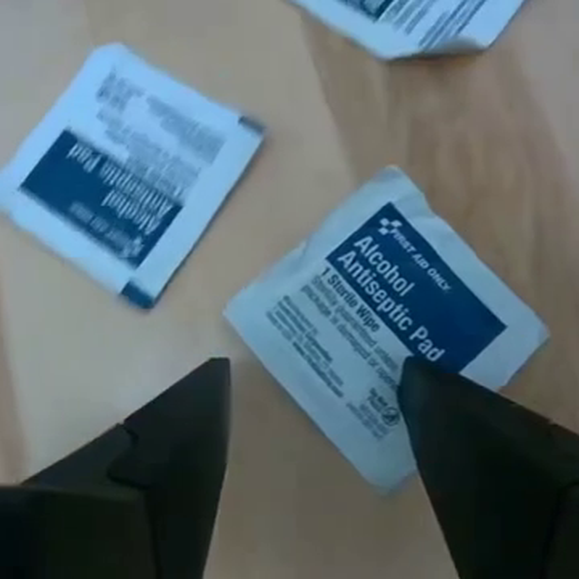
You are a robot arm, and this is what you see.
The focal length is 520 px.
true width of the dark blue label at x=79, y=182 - 1.6 cm
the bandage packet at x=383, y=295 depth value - 9.7 cm
